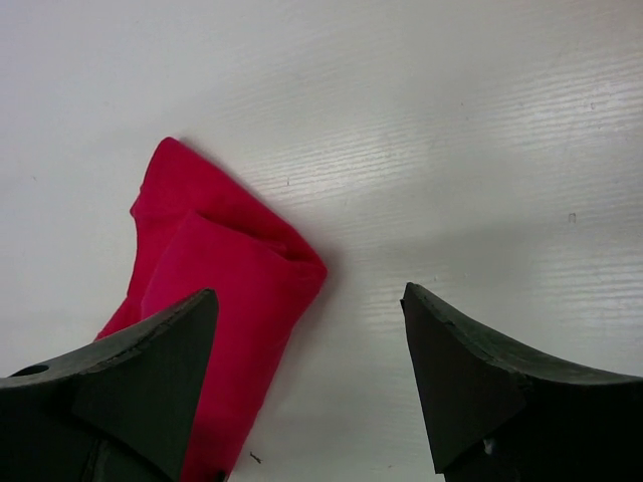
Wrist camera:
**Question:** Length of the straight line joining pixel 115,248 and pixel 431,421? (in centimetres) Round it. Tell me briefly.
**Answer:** Looks like 31 centimetres.

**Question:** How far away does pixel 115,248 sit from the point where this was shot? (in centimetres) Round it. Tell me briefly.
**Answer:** Somewhere near 34 centimetres.

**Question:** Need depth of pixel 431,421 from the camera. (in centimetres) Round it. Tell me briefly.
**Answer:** Estimated at 12 centimetres.

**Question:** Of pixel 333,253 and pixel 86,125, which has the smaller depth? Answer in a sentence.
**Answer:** Pixel 333,253 is closest.

